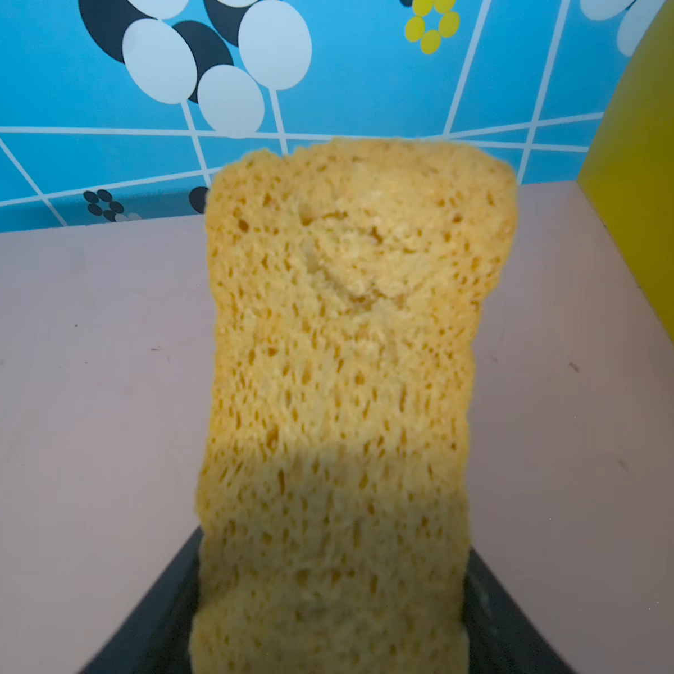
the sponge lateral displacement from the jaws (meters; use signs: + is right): +0.008
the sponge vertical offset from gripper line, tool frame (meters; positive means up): +0.072
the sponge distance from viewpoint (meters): 0.068
